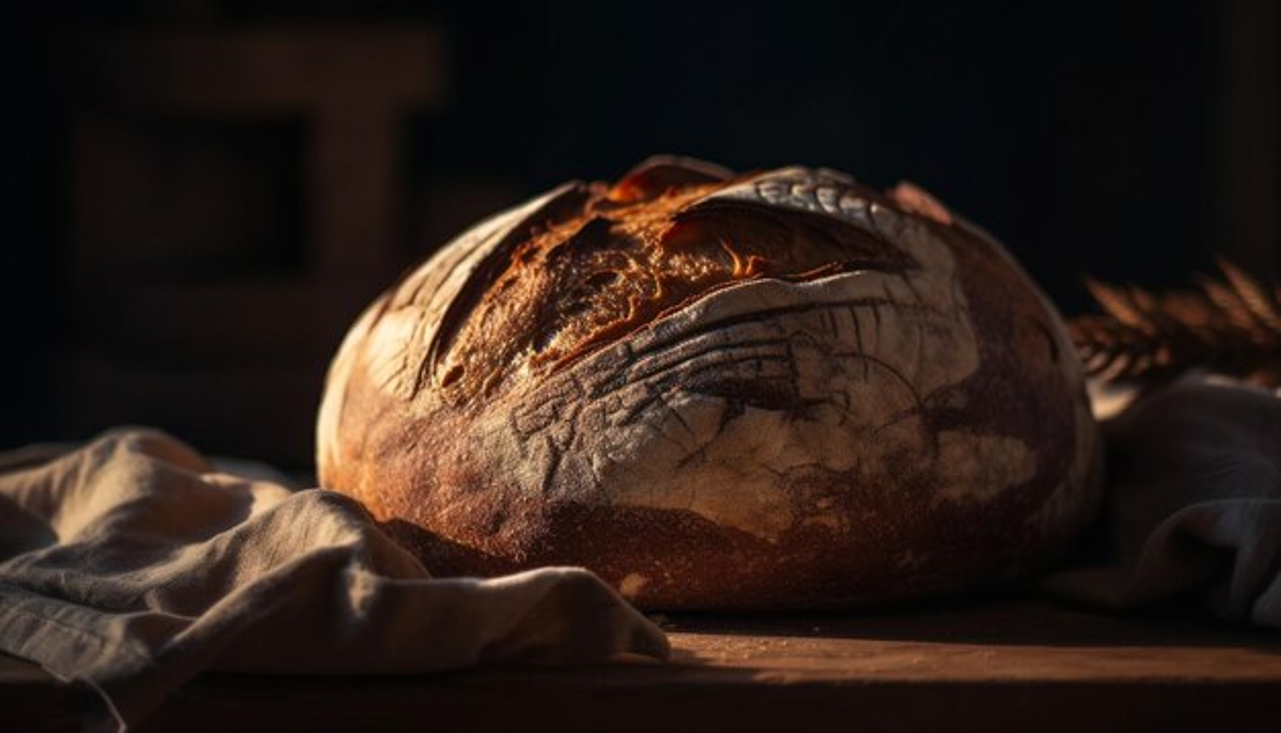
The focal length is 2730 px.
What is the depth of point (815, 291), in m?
0.866
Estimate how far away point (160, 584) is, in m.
0.834
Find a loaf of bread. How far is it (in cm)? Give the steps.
Pixel: (717, 398)
Endpoints: (330, 385), (1085, 404)
Size in the image = √((1085 - 330)² + (404 - 385)²) = 755 px
Physical size ≈ 24.0 cm
Distance from the camera = focal length · physical size / size in the image = 2730 · 24.0 / 755 = 86.8 cm
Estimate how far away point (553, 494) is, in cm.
84.3
